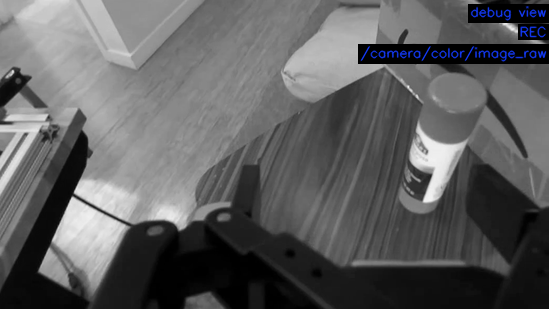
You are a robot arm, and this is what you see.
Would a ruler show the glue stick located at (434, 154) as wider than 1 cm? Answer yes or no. Yes
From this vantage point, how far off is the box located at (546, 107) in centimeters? 20.7
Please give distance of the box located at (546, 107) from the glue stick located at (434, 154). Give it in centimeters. 6.8
